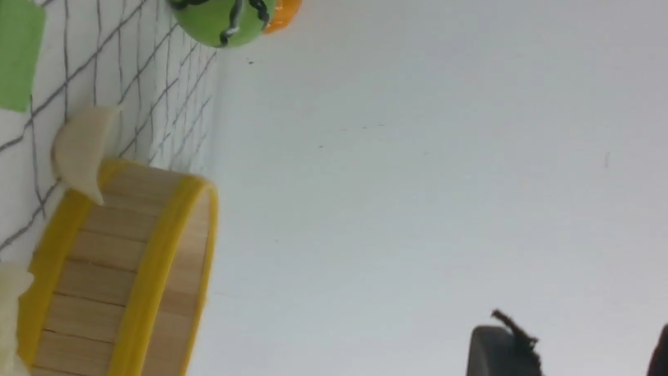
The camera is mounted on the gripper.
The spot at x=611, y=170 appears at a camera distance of 82.2 cm.
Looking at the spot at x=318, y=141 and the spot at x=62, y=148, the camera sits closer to the spot at x=62, y=148.
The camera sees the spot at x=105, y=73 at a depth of 47.2 cm.
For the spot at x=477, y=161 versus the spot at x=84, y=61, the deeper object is the spot at x=477, y=161.
